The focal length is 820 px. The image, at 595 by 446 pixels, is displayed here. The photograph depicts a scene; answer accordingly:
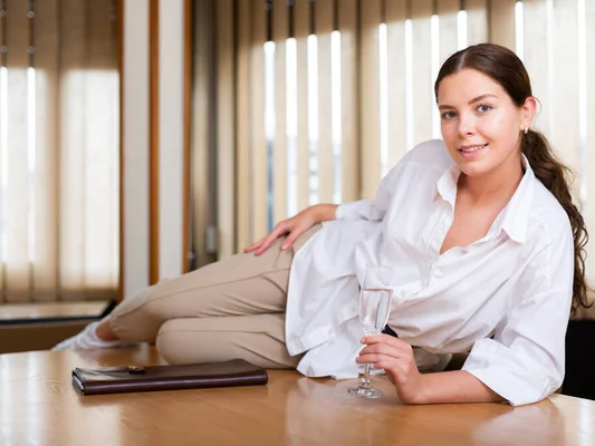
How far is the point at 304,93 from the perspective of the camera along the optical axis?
4207mm

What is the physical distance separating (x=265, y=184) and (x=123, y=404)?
2.76 metres

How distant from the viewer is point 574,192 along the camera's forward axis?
116 inches

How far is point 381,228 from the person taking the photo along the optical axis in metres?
2.26

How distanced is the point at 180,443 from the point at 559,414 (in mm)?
764

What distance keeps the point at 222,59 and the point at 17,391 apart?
2963 mm

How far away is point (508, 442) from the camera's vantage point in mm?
1395

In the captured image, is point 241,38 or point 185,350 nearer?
point 185,350

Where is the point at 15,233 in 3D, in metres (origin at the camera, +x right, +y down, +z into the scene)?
(-1.52, 0.06, 4.42)

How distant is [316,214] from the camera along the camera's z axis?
2.47m

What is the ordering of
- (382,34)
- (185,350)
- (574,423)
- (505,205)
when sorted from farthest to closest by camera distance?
(382,34)
(185,350)
(505,205)
(574,423)

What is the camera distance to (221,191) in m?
4.53

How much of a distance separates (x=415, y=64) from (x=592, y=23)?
0.83 metres

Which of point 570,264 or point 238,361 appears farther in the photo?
point 238,361

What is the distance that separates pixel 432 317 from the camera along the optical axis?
1960mm

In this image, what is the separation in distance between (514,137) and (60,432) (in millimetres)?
1144

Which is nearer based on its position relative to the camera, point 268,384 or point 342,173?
point 268,384

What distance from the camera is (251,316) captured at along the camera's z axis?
2.37m

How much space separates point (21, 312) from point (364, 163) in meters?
1.77

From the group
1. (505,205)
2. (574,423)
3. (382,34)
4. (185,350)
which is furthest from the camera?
(382,34)

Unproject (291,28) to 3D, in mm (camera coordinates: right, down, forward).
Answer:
(-29, -1016, 4278)

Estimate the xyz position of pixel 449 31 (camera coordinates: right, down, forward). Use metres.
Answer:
(0.67, -0.85, 3.62)

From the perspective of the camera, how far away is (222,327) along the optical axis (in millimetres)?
2310
